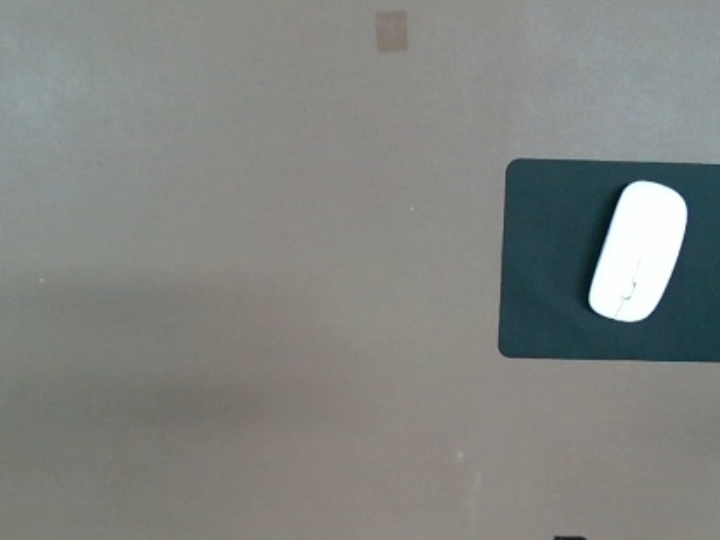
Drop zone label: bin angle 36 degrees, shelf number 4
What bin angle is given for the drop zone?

The bin angle given for the drop zone is 36 degrees.

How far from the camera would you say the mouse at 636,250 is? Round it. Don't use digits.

Twenty inches.

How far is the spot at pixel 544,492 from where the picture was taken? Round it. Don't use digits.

Twenty-two inches.

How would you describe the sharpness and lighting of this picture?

Slightly soft, with dim, uneven lighting.

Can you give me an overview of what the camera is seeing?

The camera looks down on a mostly bare brownish-grey surface. On the right, a white computer mouse rests on a dark mat with rounded corners that runs out of view. There is a small brown patch near the top and a bit of something dark at the bottom edge.

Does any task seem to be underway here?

No task is clearly underway; the items are just resting on the surface.

